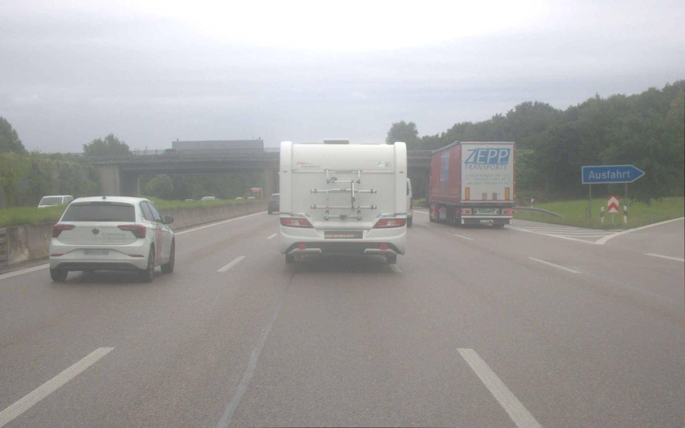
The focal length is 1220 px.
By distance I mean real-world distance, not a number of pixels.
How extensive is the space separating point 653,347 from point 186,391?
17.4 feet

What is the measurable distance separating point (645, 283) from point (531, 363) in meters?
11.0

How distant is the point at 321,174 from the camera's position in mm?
22162

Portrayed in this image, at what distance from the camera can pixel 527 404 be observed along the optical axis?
9.03 meters

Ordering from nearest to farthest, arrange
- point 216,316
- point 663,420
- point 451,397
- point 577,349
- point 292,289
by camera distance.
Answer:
1. point 663,420
2. point 451,397
3. point 577,349
4. point 216,316
5. point 292,289

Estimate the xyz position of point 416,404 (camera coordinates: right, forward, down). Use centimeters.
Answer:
(56, 899, 142)

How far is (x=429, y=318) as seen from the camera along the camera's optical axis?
14.9 m

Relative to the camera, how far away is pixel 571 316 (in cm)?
1580

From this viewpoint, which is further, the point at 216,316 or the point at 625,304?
the point at 625,304

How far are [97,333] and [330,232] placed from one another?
30.2 ft

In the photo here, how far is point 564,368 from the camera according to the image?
1095 centimetres

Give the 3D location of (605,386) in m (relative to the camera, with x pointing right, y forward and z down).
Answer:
(2.14, 9.85, 1.41)

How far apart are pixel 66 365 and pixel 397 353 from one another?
3.15 metres

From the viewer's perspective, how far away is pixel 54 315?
1517cm

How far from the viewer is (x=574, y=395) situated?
9.45 m

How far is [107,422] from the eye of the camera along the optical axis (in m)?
8.32

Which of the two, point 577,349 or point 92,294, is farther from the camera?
point 92,294

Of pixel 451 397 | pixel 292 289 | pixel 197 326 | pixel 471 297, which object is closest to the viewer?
pixel 451 397

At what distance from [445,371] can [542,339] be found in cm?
249

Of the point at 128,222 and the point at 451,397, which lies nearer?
the point at 451,397

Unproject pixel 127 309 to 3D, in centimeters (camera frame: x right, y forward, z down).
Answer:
(-280, 1605, 130)

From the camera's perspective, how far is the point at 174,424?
8.10 meters

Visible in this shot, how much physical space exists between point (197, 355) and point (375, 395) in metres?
2.75
